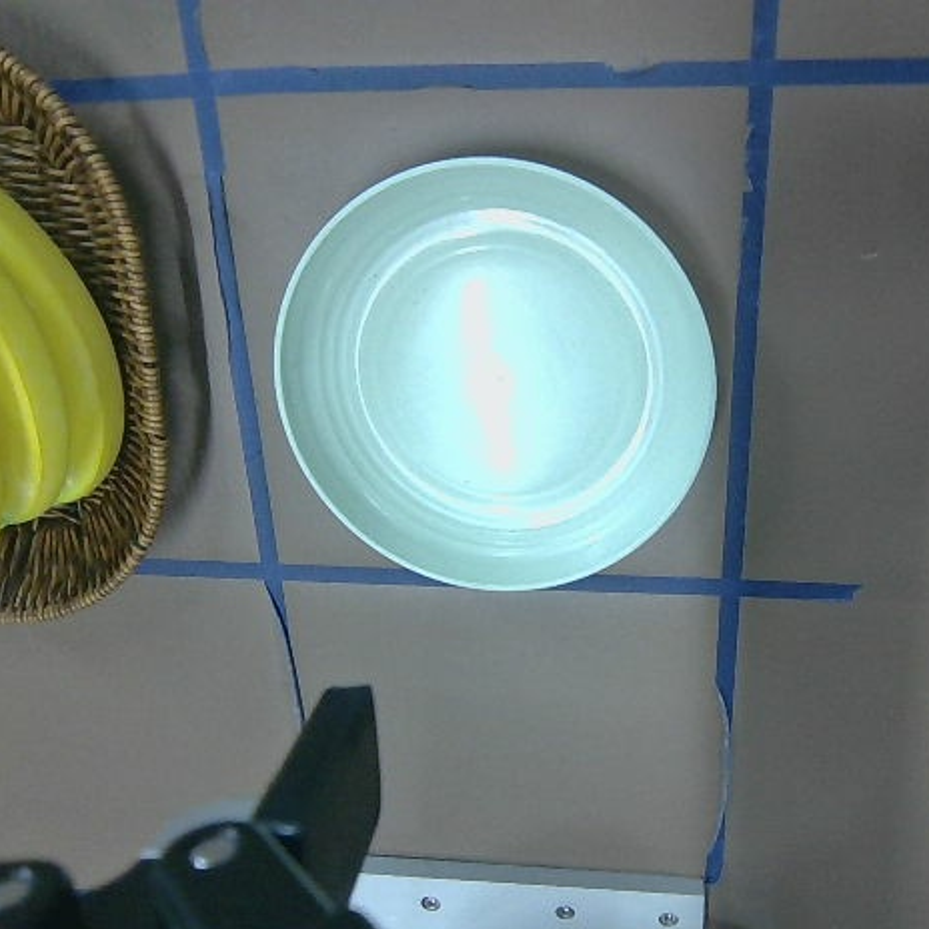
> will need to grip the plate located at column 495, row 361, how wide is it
7.7 inches
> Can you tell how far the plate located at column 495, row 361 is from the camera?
16.8 inches
